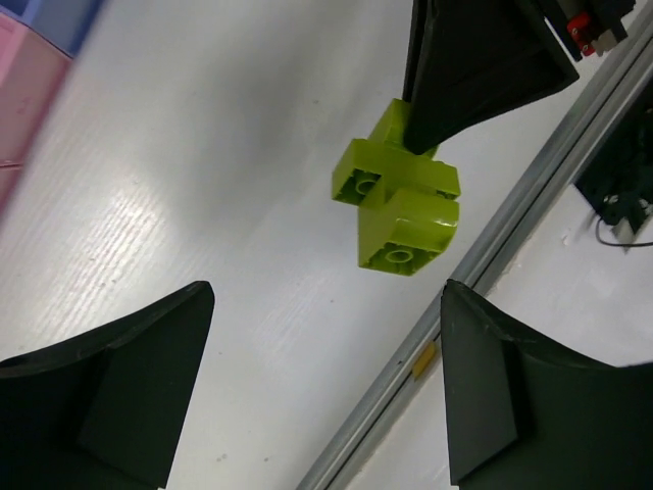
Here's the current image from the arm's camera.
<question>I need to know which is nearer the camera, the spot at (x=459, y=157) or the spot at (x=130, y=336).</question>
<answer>spot at (x=130, y=336)</answer>
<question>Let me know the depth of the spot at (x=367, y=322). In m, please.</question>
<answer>0.359</answer>
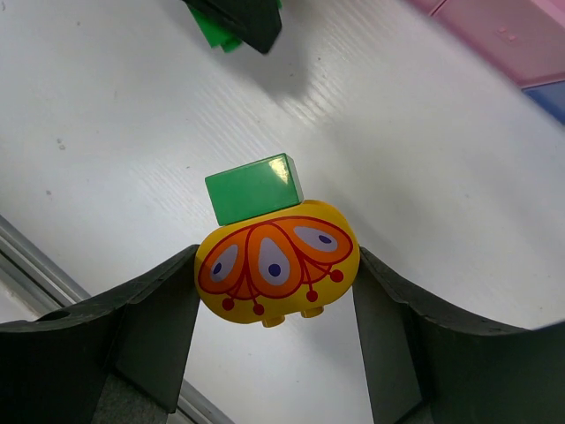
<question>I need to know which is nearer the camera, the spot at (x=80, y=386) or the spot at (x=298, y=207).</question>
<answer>spot at (x=80, y=386)</answer>
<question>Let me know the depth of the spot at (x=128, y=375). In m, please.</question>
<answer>0.080</answer>
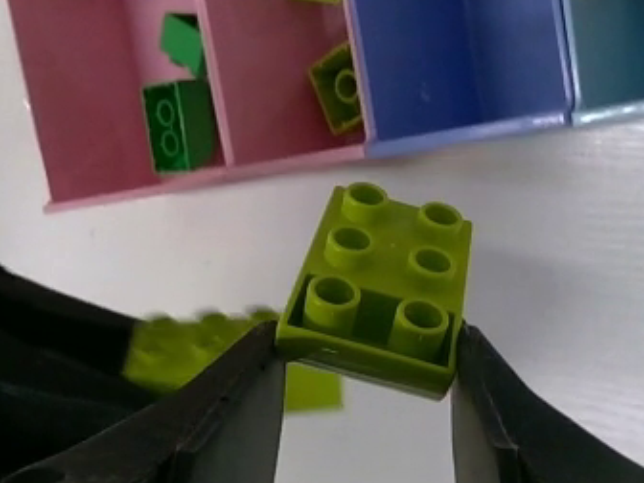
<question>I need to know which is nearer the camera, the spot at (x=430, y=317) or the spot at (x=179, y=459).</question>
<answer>spot at (x=179, y=459)</answer>
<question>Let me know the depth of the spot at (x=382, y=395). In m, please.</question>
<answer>0.370</answer>
